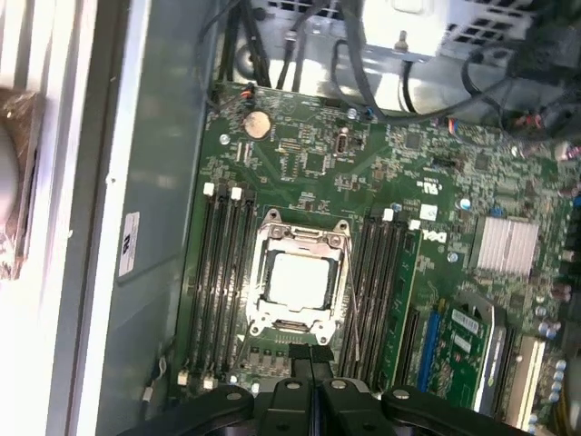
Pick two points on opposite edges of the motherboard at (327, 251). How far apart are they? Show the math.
Physical size ≈ 30.5 cm
Edge pixels: (189, 239), (558, 272)
Size in the image = √((558 − 189)² + (272 − 239)²) = 370 px
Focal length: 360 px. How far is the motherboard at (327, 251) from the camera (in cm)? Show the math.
Distance = focal length × physical size / size in the image = 360 × 30.5 / 370 = 29.7 cm
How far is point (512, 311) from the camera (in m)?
0.297
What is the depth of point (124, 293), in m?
0.180
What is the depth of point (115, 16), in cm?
12.9
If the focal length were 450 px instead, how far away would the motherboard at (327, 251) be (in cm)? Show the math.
Distance = focal length × physical size / size in the image = 450 × 30.5 / 370 = 37.1 cm
